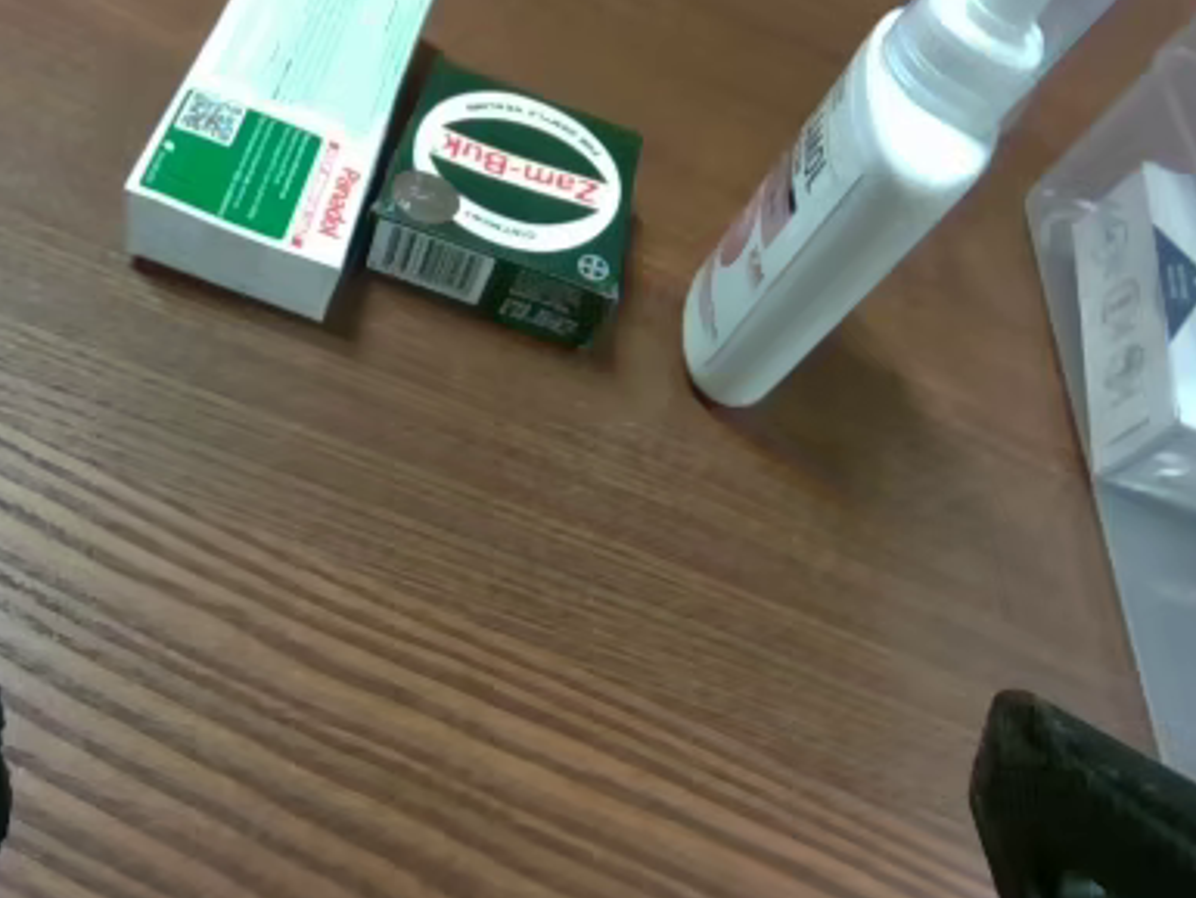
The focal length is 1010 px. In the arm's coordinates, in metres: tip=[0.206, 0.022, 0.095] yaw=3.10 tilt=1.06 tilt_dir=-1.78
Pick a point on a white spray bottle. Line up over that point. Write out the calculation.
White spray bottle: at (883, 166)
Spot straight below the gripper: (309, 886)
Offset right in the picture: about 0.088 m
Offset up in the picture: about 0.124 m
Picture right, in the arm's axes = (cos(yaw), sin(yaw)) = (cos(3.10), sin(3.10)) = (-0.999, 0.042)
Picture up, in the arm's axes = (-sin(yaw), cos(yaw)) = (-0.042, -0.999)
Move = offset right * picture right + offset up * picture up = 0.088 * (-0.999, 0.042) + 0.124 * (-0.042, -0.999) = (-0.093, -0.120) m
Goal = tip + move = (0.206, 0.022) + (-0.093, -0.120) = (0.113, -0.098) m
Length of the move = sqrt((-0.093)^2 + (-0.120)^2) = 0.152 m
Lined up before moving (within 0.02 m)? 0.152 >= 0.02, so no
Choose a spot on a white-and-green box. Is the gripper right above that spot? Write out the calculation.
White-and-green box: at (256, 169)
Spot straight below the gripper: (309, 886)
Offset right in the picture: about -0.032 m
Offset up in the picture: about 0.147 m
Picture right, in the arm's axes = (cos(yaw), sin(yaw)) = (cos(3.10), sin(3.10)) = (-0.999, 0.042)
Picture up, in the arm's axes = (-sin(yaw), cos(yaw)) = (-0.042, -0.999)
Move = offset right * picture right + offset up * picture up = -0.032 * (-0.999, 0.042) + 0.147 * (-0.042, -0.999) = (0.026, -0.148) m
Goal = tip + move = (0.206, 0.022) + (0.026, -0.148) = (0.232, -0.126) m
Length of the move = sqrt(0.026^2 + (-0.148)^2) = 0.150 m
Lined up (within 0.02 m)? 0.150 >= 0.02, so no
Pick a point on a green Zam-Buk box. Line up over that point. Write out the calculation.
Green Zam-Buk box: at (504, 209)
Spot straight below the gripper: (309, 886)
Offset right in the picture: about 0.029 m
Offset up in the picture: about 0.153 m
Picture right, in the arm's axes = (cos(yaw), sin(yaw)) = (cos(3.10), sin(3.10)) = (-0.999, 0.042)
Picture up, in the arm's axes = (-sin(yaw), cos(yaw)) = (-0.042, -0.999)
Move = offset right * picture right + offset up * picture up = 0.029 * (-0.999, 0.042) + 0.153 * (-0.042, -0.999) = (-0.035, -0.152) m
Goal = tip + move = (0.206, 0.022) + (-0.035, -0.152) = (0.171, -0.130) m
Length of the move = sqrt((-0.035)^2 + (-0.152)^2) = 0.156 m
Lined up before moving (within 0.02 m)? 0.156 >= 0.02, so no
